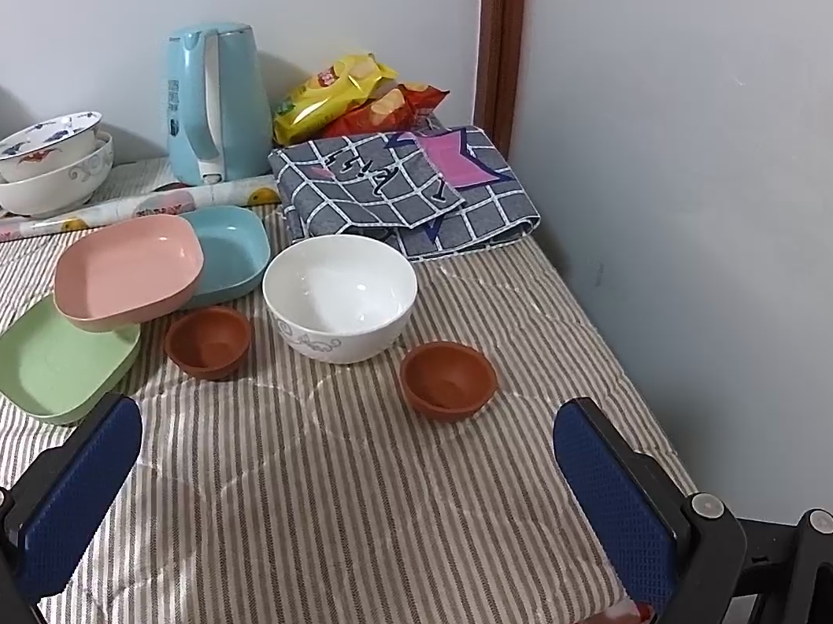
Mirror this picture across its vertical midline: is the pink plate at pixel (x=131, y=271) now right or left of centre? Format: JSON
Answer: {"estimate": "right"}
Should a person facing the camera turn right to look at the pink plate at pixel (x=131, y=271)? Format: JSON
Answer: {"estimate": "yes"}
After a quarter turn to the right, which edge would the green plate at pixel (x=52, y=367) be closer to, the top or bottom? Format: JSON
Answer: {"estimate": "top"}
